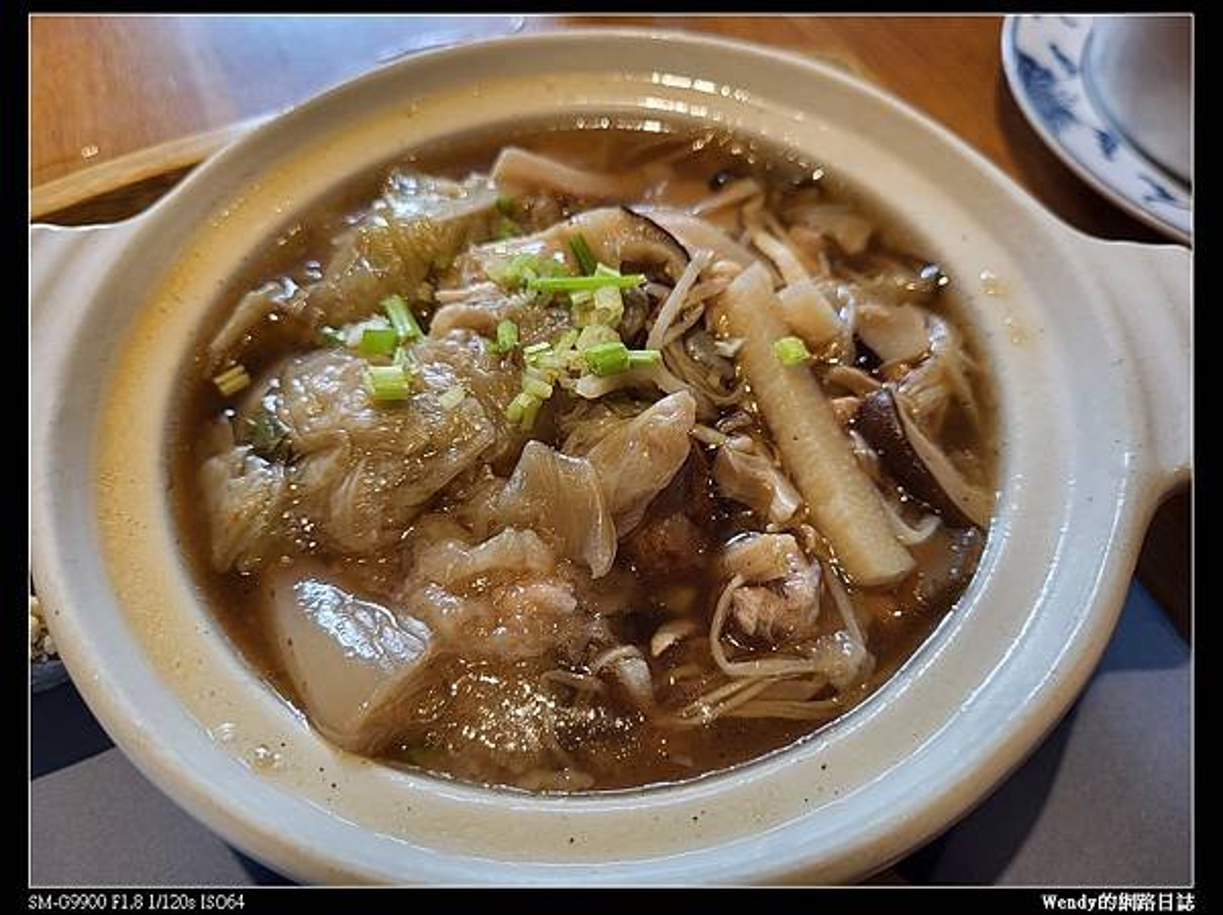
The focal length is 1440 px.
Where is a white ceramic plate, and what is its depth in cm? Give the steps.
Pixel: (1087, 123)
Edges: (1007, 17), (1183, 241)
Apparent size = √((1183 − 1007)² + (241 − 17)²) = 285 px
Physical size ≈ 7.7 cm
Depth = focal length × physical size ÷ apparent size = 1440 × 7.7 ÷ 285 = 38.9 cm
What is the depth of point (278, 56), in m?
0.431
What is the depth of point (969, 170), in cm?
33.9
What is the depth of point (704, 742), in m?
0.282
